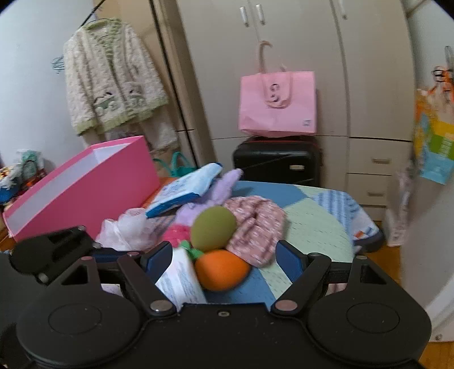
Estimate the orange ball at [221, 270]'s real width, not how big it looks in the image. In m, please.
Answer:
0.045 meters
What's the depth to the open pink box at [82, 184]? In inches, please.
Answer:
10.1 inches
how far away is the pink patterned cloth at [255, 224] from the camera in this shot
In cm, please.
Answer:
21.9 centimeters
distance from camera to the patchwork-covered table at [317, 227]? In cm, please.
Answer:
24.1 centimeters
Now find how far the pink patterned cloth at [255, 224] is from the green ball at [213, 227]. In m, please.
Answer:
0.048 meters
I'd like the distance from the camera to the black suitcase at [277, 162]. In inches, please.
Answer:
30.9 inches
